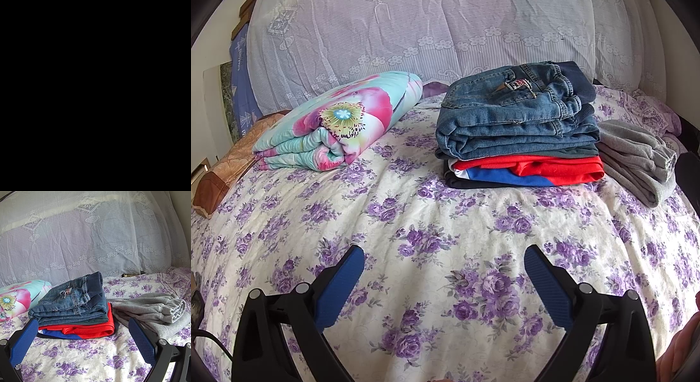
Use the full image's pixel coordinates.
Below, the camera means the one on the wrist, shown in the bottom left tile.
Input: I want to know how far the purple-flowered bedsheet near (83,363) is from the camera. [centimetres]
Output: It's about 19.9 cm away.
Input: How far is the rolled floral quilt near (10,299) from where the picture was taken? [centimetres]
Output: I'd say 38.8 cm.
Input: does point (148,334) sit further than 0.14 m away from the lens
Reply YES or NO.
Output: NO
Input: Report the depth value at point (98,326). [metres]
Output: About 0.288 m.
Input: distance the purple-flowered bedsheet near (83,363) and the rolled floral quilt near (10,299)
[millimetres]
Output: Approximately 413 mm.
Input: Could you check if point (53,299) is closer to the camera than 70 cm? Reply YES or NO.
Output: YES
